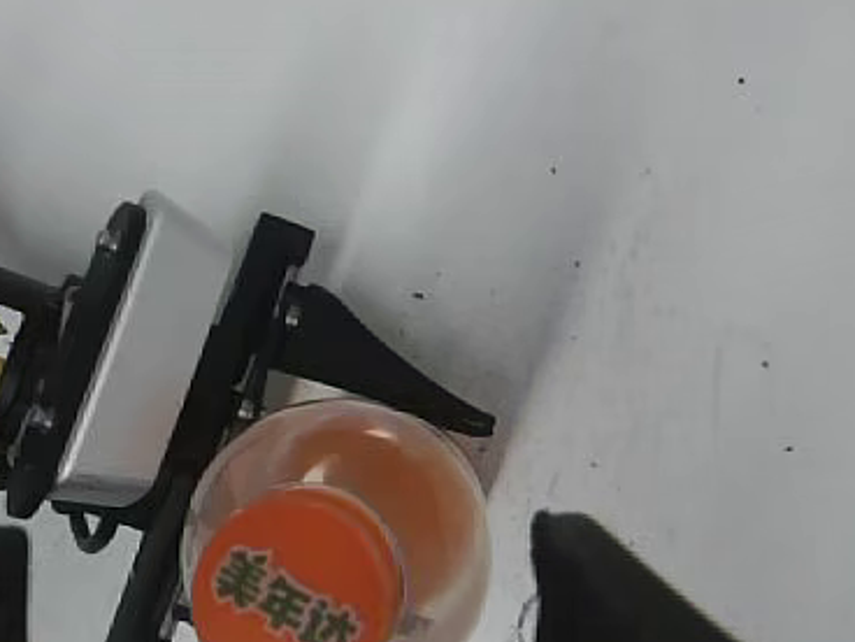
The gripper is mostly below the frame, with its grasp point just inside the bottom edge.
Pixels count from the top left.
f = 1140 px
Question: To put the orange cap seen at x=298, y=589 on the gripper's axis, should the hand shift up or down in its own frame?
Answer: down

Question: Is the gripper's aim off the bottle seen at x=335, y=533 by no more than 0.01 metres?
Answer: no

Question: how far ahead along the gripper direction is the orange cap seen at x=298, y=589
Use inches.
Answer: 1.6

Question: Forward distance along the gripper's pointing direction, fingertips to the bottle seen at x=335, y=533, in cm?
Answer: 4.5

